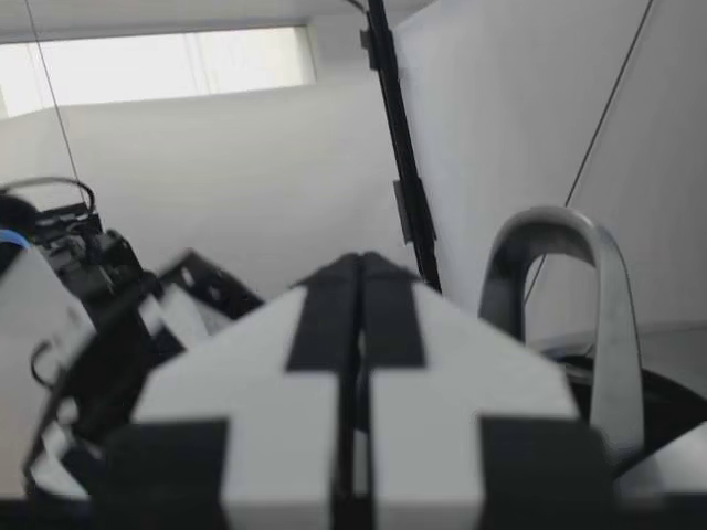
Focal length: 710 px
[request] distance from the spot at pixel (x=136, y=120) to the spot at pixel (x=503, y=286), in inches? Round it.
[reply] ~29 in
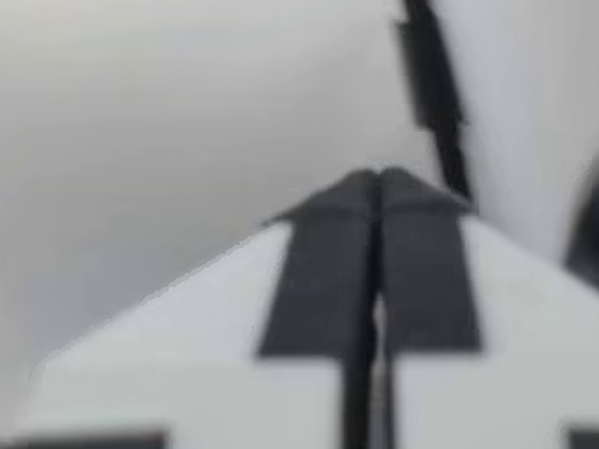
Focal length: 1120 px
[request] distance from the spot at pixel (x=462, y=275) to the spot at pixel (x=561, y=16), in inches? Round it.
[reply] ~23 in
